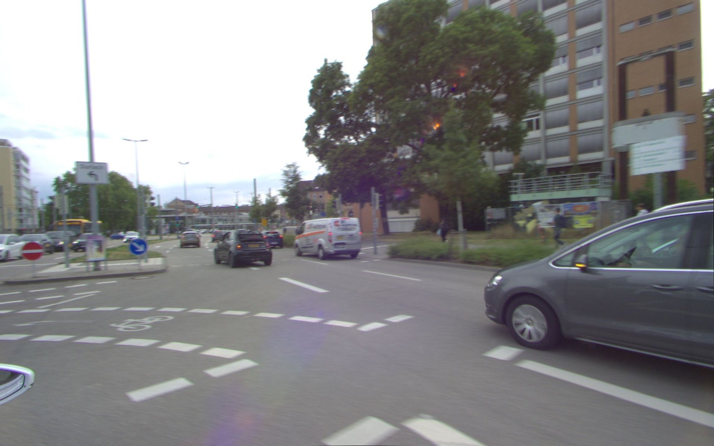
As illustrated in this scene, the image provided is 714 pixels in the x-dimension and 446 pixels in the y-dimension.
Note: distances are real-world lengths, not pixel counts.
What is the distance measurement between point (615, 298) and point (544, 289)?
73 cm

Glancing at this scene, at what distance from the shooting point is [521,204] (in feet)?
74.5

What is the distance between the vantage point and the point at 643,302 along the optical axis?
3.54 meters

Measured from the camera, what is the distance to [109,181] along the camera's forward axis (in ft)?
44.4

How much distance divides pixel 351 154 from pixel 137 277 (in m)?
19.3

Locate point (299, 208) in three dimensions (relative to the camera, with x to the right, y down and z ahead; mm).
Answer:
(-4838, -1698, 30632)

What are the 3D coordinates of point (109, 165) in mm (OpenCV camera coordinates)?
(-9192, -2311, 13541)

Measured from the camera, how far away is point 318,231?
18.1 m

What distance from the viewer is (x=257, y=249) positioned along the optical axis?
14.5 metres

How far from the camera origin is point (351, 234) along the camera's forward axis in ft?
57.1

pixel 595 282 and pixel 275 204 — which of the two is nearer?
pixel 595 282

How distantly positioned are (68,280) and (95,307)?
5849mm

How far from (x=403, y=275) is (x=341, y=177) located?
18.2 m

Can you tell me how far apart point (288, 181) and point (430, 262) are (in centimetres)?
1923

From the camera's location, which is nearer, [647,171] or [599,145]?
[647,171]

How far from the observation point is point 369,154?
28.8 m

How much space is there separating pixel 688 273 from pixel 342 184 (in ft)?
98.6

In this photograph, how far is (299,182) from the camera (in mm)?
29828

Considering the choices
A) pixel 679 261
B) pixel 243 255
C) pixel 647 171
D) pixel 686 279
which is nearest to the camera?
pixel 686 279

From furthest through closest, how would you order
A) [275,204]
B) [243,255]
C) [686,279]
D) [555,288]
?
[275,204] → [243,255] → [555,288] → [686,279]

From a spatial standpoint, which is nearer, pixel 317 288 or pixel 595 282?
pixel 595 282

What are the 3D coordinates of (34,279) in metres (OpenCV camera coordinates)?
(-10.11, 1.50, 11.42)

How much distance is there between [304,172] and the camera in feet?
102
